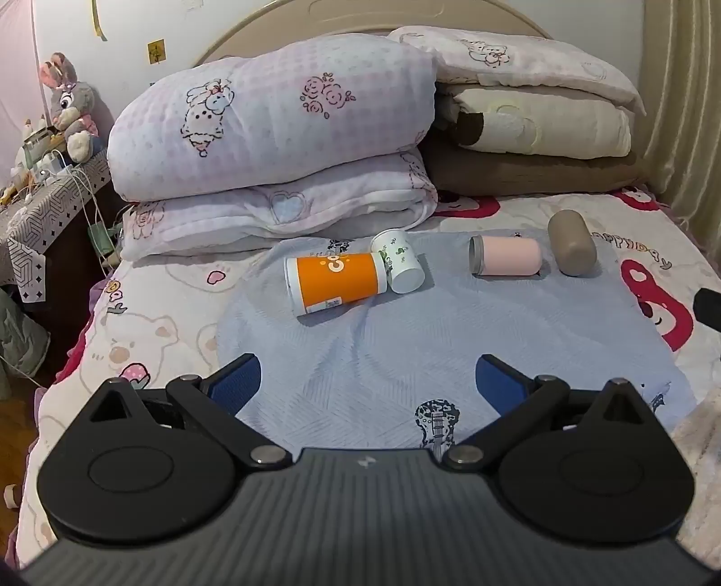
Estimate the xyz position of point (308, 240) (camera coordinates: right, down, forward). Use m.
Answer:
(-0.103, -0.075, 0.608)

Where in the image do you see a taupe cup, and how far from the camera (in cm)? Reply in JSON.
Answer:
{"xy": [571, 249], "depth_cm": 46.0}

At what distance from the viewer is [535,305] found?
452 millimetres

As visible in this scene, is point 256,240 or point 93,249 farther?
point 93,249

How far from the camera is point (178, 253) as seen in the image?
62.1 cm

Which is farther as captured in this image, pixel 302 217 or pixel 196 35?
pixel 196 35

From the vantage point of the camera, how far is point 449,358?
40.5cm

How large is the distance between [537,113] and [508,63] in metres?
0.124

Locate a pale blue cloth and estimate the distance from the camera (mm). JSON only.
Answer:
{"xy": [383, 356], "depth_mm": 418}

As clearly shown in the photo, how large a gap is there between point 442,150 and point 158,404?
723 mm

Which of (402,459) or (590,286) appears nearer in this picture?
(402,459)

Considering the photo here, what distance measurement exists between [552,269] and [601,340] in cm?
15.9

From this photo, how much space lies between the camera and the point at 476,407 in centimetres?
35.2

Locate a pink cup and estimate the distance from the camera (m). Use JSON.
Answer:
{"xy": [505, 256], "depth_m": 0.472}

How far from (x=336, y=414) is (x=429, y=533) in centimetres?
34.0

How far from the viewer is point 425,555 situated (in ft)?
0.121

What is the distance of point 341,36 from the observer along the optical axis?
53.4 centimetres

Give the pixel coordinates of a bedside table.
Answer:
(49, 203)

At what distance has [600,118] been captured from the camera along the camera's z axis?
571mm

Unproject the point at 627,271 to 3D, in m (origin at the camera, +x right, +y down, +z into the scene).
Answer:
(0.518, -0.018, 0.515)

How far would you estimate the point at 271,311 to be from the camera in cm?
49.4
